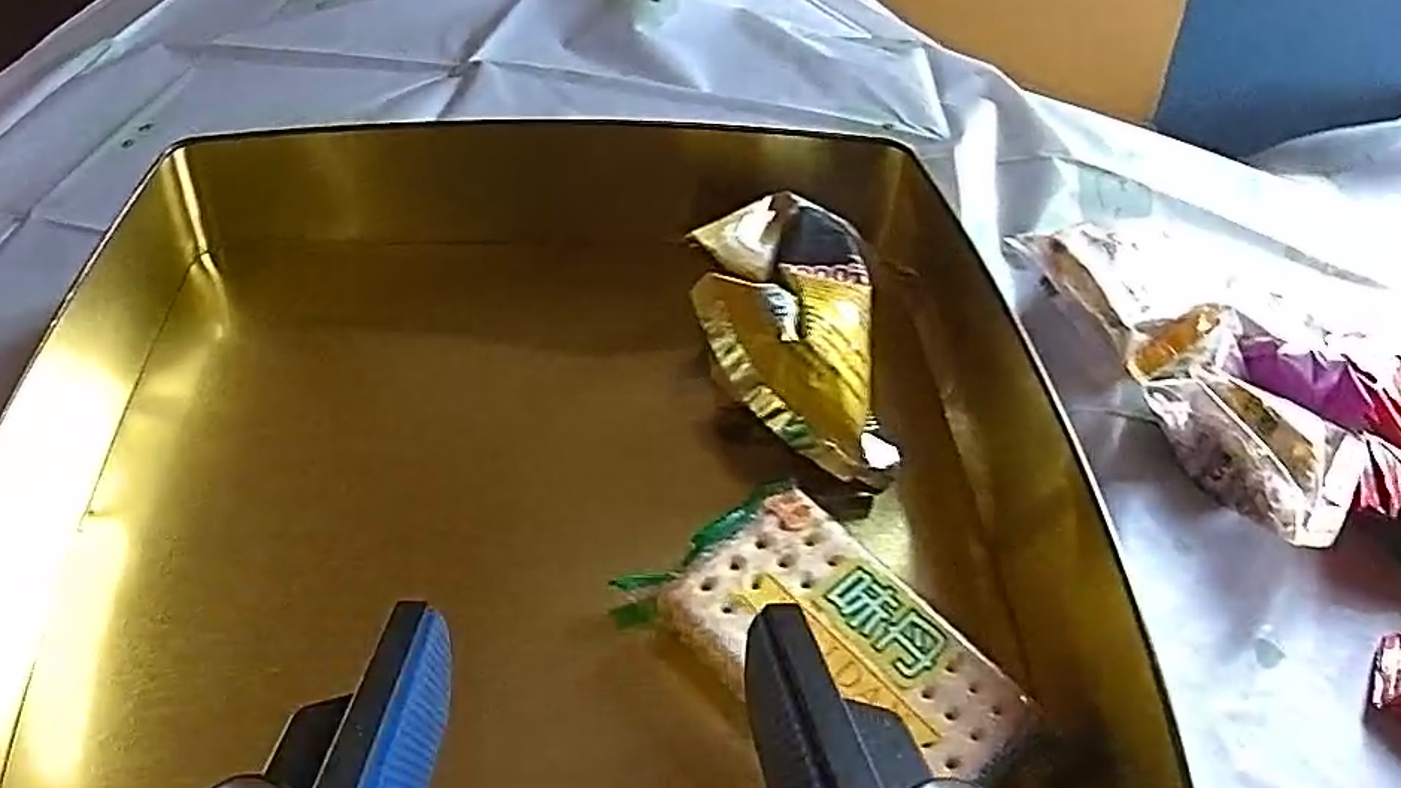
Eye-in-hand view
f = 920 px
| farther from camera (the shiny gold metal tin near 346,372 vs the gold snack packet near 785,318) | shiny gold metal tin |
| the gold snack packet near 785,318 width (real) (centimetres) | 4.7 |
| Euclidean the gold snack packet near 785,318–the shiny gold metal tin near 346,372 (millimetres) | 141 |
